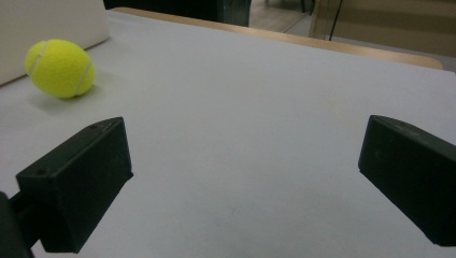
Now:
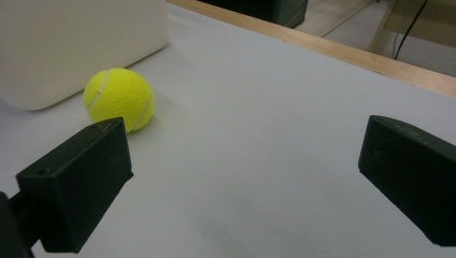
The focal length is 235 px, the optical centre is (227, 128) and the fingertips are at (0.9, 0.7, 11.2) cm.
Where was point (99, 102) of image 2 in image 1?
[40, 64]
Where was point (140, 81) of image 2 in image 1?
[79, 49]
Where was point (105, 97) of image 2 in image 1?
[46, 58]
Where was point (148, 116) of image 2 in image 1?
[90, 82]
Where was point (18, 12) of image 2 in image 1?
out of view
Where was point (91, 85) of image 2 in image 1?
[32, 51]
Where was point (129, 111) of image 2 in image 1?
[70, 71]
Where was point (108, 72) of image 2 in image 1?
[46, 42]
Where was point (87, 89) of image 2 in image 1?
[28, 55]
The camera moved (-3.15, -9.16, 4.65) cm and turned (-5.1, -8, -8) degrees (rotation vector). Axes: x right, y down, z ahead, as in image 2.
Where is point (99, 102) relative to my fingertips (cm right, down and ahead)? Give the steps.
In image 1: (40, 64)
Lens distortion: small
Without the rotation = (40, 64) rotated by (5.1, 8, 8) degrees = (95, 26)
Disparity in y = 26 - 102 = -76 px
Pixels from centre = 26 - 128 = -102 px
Depth = (focal length * move down - pixels from centre * move ahead) / disparity = (235 * (-9.16) - (-102) * 4.65) / (-76) = (-2152.6 - (-474.3)) / (-76) = -1678.3 / (-76) = 22.1 cm
Right of the camera: about -12.2 cm
Down from the camera: about -2.5 cm
Offset = (right, down, depth) - fingertips = (-12.2, -2.5, 22.1) - (0.9, 0.7, 11.2) = (-13.1, -3.2, 10.9) cm
If I closed now, would that point be between the fingertips? no
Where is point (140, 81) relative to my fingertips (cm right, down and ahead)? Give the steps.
In image 1: (79, 49)
Lens distortion: small
Without the rotation = (79, 49) rotated by (5.1, 8, 8) degrees = (130, 14)
Disparity in y = 14 - 81 = -67 px
Pixels from centre = 14 - 128 = -114 px
Depth = (focal length * move down - pixels from centre * move ahead) / disparity = (235 * (-9.16) - (-114) * 4.65) / (-67) = (-2152.6 - (-530.1)) / (-67) = -1622.5 / (-67) = 24.2 cm
Right of the camera = (x - centre x) * depth / focal length = (140 - 227) * 24.2 / 235 = -9.0 cm
Down from the camera = (y - centre y) * depth / focal length = (81 - 128) * 24.2 / 235 = -4.8 cm
Offset = (right, down, depth) - fingertips = (-9.0, -4.8, 24.2) - (0.9, 0.7, 11.2) = (-9.9, -5.5, 13.0) cm
If I closed now, would that point be between the fingertips? no
